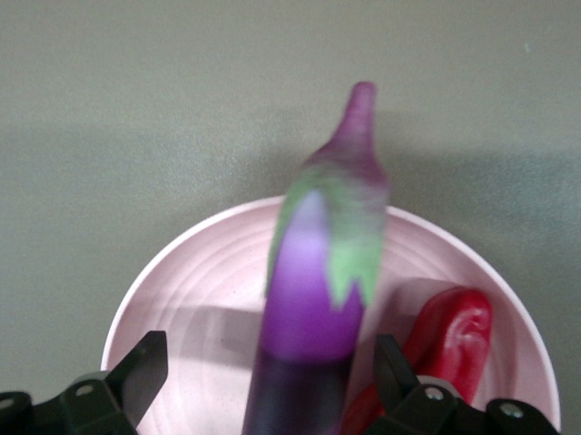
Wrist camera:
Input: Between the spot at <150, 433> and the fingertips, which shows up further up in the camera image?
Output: The fingertips.
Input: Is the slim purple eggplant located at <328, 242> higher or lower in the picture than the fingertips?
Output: Higher.
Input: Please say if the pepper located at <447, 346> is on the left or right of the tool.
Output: right
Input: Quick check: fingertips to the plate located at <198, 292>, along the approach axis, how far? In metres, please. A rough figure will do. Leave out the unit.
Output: 0.01
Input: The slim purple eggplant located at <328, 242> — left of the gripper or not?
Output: Nope.
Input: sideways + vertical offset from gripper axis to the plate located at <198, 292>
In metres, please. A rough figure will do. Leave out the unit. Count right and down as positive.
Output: (-0.04, -0.03)
